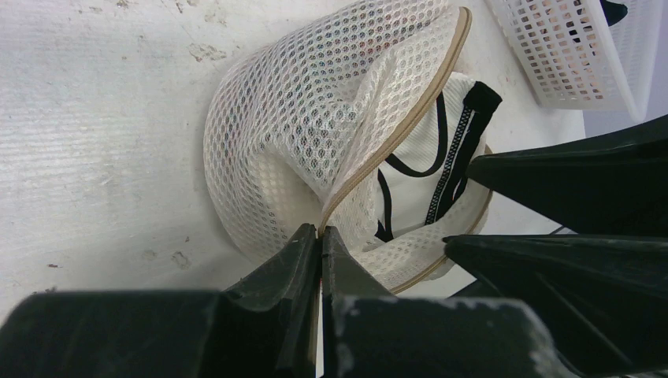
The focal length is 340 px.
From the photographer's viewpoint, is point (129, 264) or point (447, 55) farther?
point (129, 264)

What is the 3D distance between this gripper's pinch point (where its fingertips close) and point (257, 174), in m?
0.038

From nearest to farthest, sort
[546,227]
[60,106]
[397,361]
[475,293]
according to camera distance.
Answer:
[397,361], [60,106], [475,293], [546,227]

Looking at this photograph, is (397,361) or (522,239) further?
(522,239)

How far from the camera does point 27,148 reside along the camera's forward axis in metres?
0.154

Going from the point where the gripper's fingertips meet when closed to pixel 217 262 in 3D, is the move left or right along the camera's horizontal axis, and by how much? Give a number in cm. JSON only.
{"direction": "left", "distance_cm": 6.3}

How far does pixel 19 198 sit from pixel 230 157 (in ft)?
0.310

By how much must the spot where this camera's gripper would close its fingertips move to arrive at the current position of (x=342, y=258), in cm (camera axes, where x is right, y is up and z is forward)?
(0.8, -0.3, -4.7)

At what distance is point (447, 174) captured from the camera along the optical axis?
0.224m

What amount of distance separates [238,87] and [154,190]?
7.4 cm

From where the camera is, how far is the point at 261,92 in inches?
6.06

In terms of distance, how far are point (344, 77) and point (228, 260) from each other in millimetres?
128

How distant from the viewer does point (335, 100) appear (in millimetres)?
141

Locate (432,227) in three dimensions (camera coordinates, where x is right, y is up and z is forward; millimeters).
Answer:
(59, -20, 199)

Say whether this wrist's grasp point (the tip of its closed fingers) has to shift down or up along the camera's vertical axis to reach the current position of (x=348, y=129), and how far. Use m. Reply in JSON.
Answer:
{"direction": "up", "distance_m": 0.043}

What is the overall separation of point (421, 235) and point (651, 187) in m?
0.111

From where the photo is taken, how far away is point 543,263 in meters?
0.134

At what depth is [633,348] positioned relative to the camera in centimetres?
12.8

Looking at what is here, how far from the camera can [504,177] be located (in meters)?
0.192

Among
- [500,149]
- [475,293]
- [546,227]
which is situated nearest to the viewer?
[475,293]

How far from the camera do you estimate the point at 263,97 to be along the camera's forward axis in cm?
15.3

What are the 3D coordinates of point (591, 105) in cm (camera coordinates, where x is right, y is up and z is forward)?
(32.3, 11.0, 42.0)

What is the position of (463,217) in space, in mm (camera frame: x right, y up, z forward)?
(79, -15, 205)

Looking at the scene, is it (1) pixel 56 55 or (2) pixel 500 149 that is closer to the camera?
(1) pixel 56 55

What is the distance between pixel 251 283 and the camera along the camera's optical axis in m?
0.083

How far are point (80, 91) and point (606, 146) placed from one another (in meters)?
0.257

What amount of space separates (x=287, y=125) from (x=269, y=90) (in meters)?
0.022
